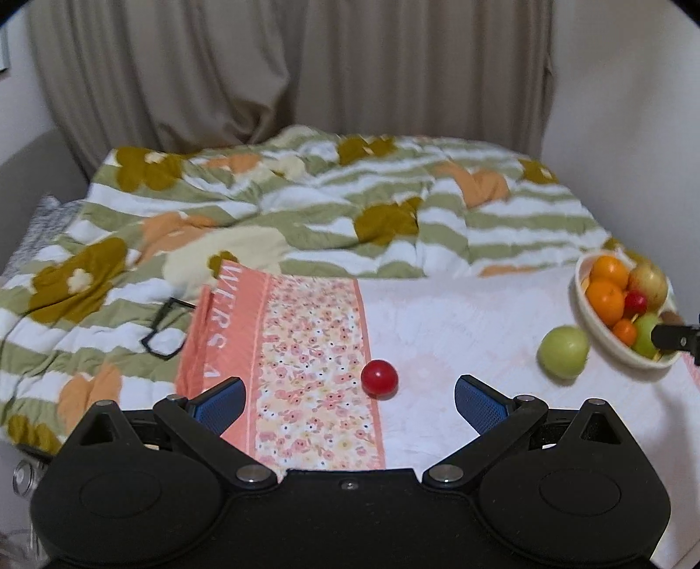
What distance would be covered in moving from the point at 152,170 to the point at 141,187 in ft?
0.20

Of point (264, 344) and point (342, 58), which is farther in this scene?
point (342, 58)

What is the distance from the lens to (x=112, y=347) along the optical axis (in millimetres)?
547

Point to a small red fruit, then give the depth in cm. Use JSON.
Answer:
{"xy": [379, 378], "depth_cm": 27.7}

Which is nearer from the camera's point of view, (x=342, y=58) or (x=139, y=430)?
(x=139, y=430)

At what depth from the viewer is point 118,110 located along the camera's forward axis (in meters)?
0.91

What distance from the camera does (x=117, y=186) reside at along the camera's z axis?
76.1cm

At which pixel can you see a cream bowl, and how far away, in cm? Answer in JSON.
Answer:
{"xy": [605, 332], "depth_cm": 27.9}

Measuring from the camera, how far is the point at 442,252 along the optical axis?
634 millimetres

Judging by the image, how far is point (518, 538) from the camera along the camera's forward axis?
0.04 m

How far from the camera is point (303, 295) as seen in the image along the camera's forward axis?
39.0 centimetres

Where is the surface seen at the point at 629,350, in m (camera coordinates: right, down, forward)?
(0.306, 0.050, 0.258)

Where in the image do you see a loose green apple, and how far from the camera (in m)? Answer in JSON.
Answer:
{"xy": [563, 351], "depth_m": 0.262}

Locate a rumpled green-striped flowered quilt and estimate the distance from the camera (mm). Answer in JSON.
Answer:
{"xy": [306, 210], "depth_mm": 790}

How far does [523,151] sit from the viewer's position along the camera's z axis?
1.25 metres

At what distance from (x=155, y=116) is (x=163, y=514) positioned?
1397mm

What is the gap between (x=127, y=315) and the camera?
0.59 metres

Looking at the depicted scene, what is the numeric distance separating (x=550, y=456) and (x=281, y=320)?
1.027ft

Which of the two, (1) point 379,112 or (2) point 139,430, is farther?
(1) point 379,112

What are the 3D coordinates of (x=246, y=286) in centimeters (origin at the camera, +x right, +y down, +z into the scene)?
(-12.7, -2.4, 38.7)

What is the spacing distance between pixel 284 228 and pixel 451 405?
568mm
